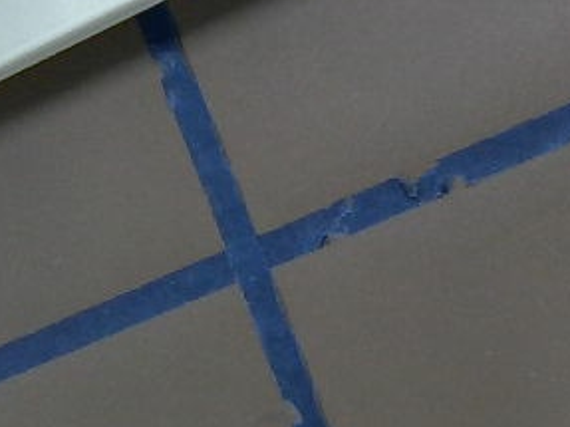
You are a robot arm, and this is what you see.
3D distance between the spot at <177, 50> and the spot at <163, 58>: 0.5 centimetres
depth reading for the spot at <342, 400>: 24.7 centimetres
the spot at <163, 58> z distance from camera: 27.2 centimetres
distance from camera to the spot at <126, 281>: 26.8 centimetres
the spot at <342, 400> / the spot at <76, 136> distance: 11.0 centimetres
